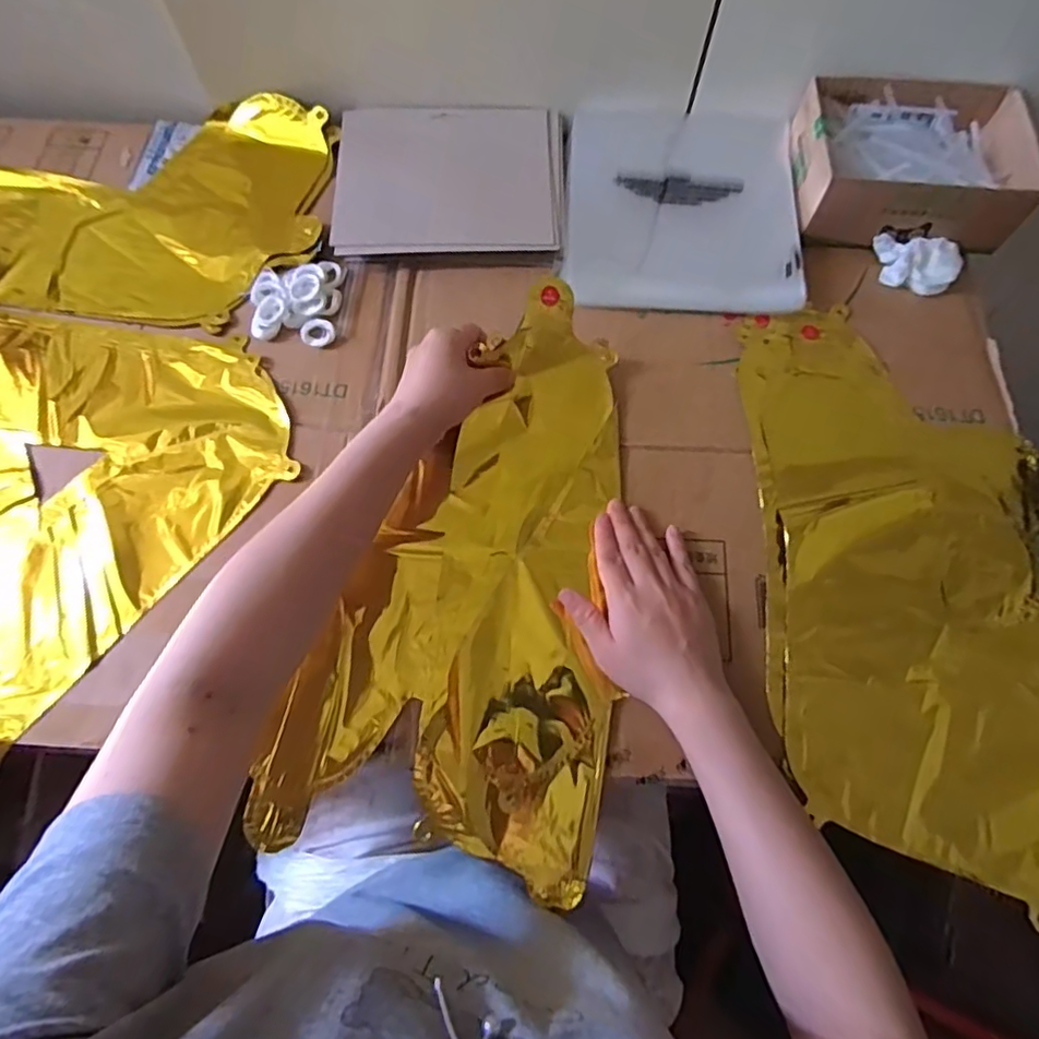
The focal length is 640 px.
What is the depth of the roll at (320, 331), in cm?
53.1
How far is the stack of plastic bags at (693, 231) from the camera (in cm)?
57.9
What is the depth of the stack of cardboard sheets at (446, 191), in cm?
58.3
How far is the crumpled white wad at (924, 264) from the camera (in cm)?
56.0
